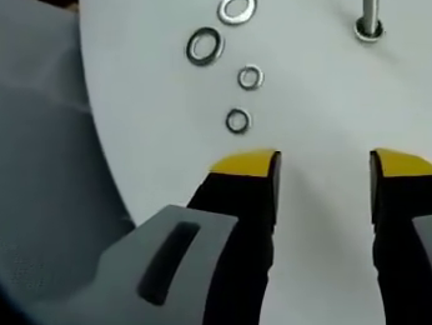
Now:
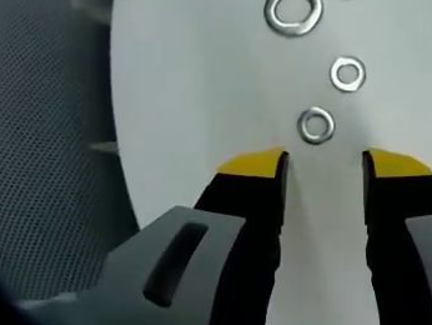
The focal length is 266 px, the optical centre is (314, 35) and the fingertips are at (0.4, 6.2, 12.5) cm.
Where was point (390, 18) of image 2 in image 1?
[272, 27]
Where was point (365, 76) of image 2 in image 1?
[263, 75]
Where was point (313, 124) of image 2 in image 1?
[236, 120]
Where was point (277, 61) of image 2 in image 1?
[201, 86]
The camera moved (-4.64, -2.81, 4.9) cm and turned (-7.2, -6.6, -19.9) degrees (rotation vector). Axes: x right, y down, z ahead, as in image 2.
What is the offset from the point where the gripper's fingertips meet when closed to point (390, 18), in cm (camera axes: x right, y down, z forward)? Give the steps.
Same point in image 1: (272, 27)
Lens distortion: small
Corrected for the turn = (272, 27) rotated by (7.2, 6.6, 19.9) degrees = (313, -15)
Disparity in x = 313 − 390 = -77 px
Pixels from centre = 313 − 314 = -1 px
Depth = (focal length × move right − pixels from centre × move ahead) / disparity = (266 × (-4.64) − (-1) × 4.9) / (-77) = (-1234.24 − (-4.9)) / (-77) = -1229.34 / (-77) = 16.0 cm
Right of the camera ≈ 4.7 cm
Down from the camera ≈ -1.1 cm
From the fingertips = (right, down, depth) − fingertips = (4.7, -1.1, 16.0) − (0.4, 6.2, 12.5) = (4.3, -7.3, 3.5) cm
If I closed now, would that point be between the fingertips? no
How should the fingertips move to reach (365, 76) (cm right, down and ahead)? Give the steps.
Same point in image 1: (263, 75)
Lens distortion: small
Corrected for the turn = (263, 75) rotated by (7.2, 6.6, 19.9) degrees = (289, 28)
Disparity in x = 289 − 365 = -76 px
Pixels from centre = 289 − 314 = -25 px
Depth = (focal length × move right − pixels from centre × move ahead) / disparity = (266 × (-4.64) − (-25) × 4.9) / (-76) = (-1234.24 − (-122.5)) / (-76) = -1111.74 / (-76) = 14.6 cm
Right of the camera = (x − centre x) × depth / focal length = (365 − 314) × 14.6 / 266 = 2.8 cm
Down from the camera = (y − centre y) × depth / focal length = (76 − 35) × 14.6 / 266 = 2.3 cm
From the fingertips = (right, down, depth) − fingertips = (2.8, 2.3, 14.6) − (0.4, 6.2, 12.5) = (2.4, -3.9, 2.1) cm
If I closed now, would that point be between the fingertips? no
